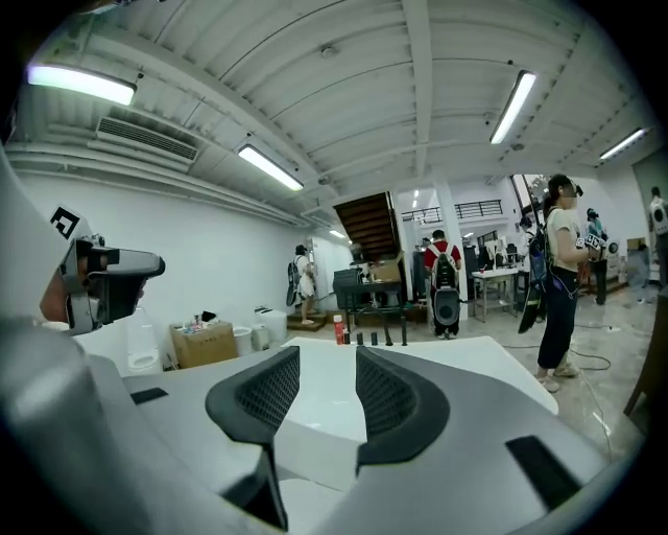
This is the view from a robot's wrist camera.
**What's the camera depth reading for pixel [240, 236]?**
8.9 ft or so.

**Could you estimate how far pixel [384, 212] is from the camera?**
It's 11.9 ft away.

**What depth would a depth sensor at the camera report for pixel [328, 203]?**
Looks like 10.7 ft.

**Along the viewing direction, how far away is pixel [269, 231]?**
It's roughly 11.1 ft from the lens.

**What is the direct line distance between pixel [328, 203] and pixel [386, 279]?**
My estimate is 6.5 ft.

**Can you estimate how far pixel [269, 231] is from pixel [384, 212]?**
Estimated: 9.0 ft.

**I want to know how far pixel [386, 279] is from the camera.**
Its depth is about 8.9 ft.

